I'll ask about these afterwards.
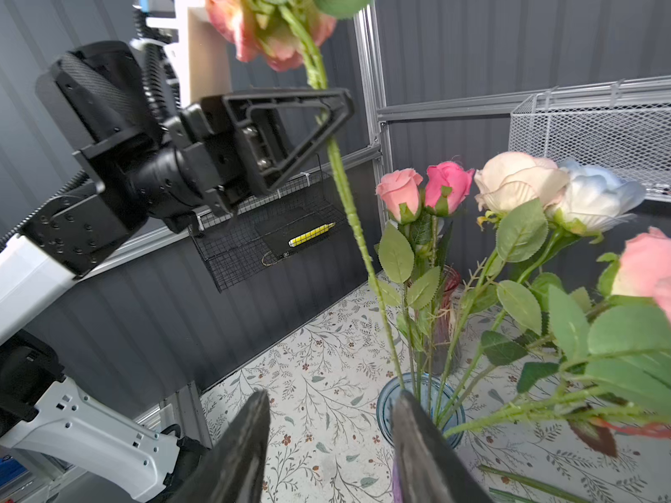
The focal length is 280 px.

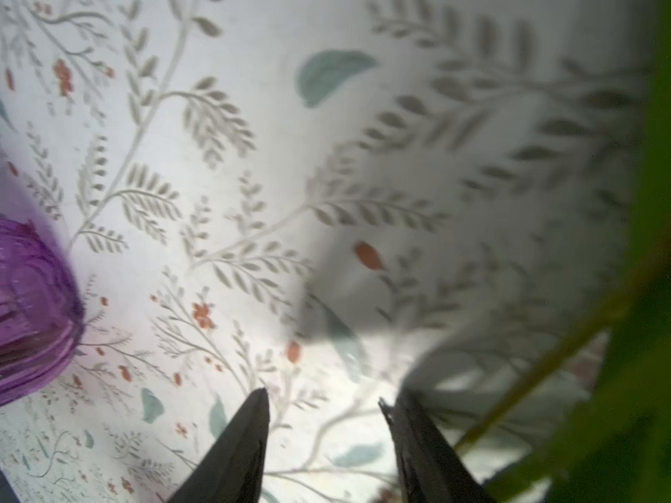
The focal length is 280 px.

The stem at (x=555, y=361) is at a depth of 73 mm.
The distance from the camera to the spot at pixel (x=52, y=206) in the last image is 154 mm.
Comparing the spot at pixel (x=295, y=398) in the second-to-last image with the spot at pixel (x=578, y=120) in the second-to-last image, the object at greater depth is the spot at pixel (x=295, y=398) in the second-to-last image.
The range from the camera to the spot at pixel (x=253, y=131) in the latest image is 89 mm.
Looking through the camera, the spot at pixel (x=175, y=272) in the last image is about 127 mm away.
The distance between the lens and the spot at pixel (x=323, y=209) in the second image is 87 mm.
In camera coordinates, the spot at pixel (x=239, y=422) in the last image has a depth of 77 mm.
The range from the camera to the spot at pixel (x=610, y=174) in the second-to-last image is 240 mm.
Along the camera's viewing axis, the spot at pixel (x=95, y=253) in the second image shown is 149 mm out.
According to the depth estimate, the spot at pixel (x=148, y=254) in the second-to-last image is 612 mm from the camera.
